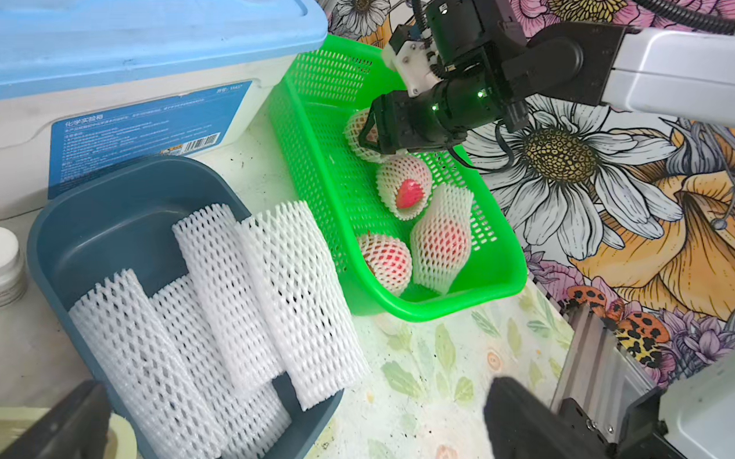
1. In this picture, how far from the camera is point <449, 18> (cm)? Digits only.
39.4
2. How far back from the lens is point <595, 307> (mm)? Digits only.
752
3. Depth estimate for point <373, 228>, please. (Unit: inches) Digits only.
20.8
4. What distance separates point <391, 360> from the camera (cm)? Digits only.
44.8
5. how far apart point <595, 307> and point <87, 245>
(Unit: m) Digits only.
0.766
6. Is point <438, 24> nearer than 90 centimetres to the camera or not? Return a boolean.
true
